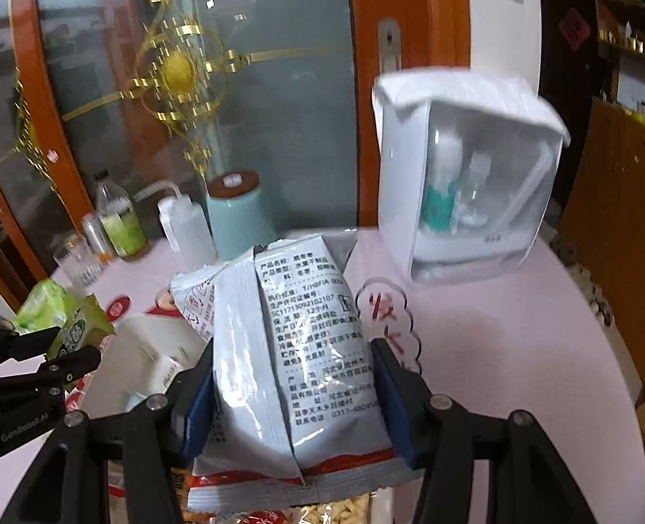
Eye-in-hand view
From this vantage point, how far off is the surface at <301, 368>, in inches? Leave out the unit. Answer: 3.6
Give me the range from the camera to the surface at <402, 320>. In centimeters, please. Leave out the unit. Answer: 38.9
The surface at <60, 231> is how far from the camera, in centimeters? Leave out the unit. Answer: 60.4
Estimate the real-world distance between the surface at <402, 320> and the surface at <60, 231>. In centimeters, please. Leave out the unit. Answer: 89.2
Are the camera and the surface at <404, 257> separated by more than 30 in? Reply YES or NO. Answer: NO
